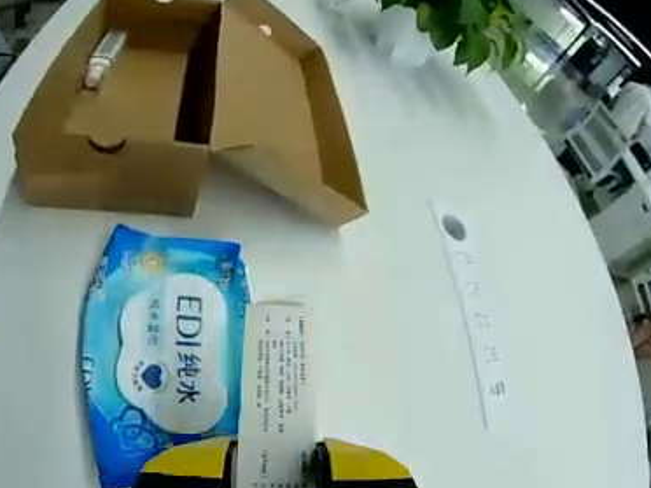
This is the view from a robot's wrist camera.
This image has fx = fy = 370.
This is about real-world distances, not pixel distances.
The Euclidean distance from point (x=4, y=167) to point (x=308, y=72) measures 15.7 inches.
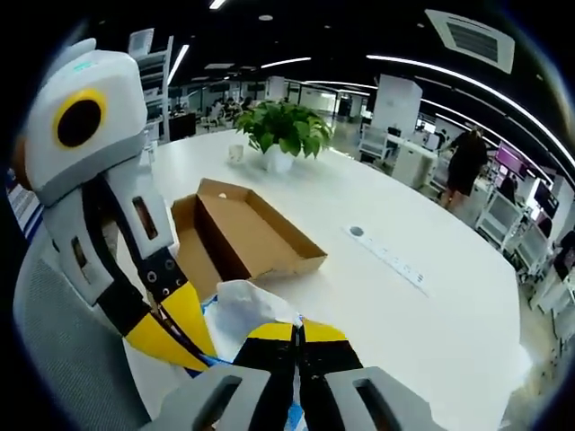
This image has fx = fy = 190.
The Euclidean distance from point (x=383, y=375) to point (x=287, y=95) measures 277.2 inches.
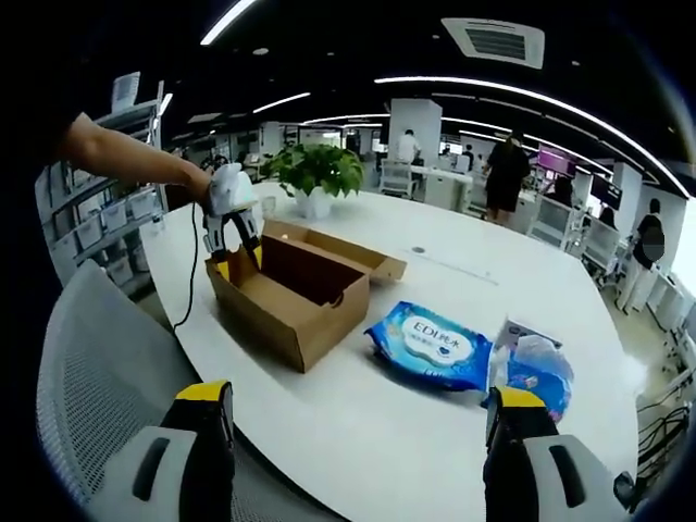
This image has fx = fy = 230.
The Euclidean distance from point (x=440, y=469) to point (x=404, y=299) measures 12.6 inches.
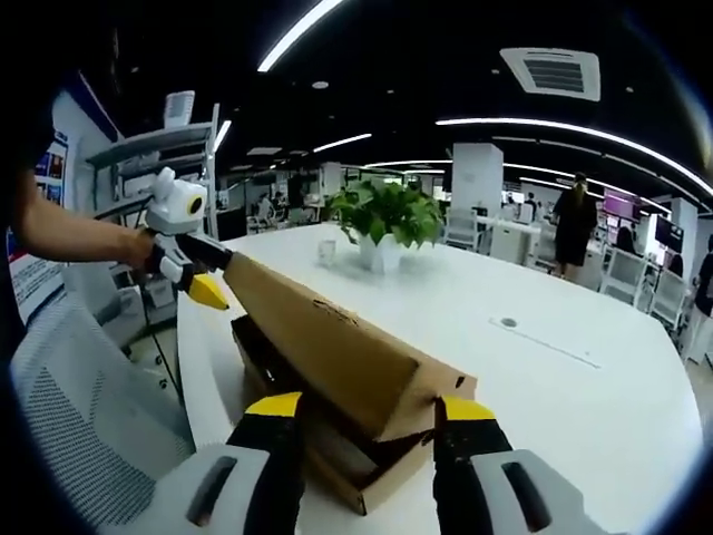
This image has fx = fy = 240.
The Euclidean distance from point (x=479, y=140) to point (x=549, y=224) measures 133.4 inches.
